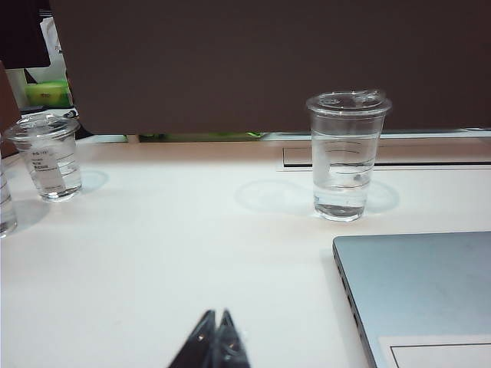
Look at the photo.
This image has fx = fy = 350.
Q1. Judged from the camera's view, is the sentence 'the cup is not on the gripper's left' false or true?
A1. true

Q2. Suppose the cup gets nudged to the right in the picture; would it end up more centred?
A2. no

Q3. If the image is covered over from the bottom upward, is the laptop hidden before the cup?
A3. yes

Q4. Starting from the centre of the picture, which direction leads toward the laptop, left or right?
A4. right

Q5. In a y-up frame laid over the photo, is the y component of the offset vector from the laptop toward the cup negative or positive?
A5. positive

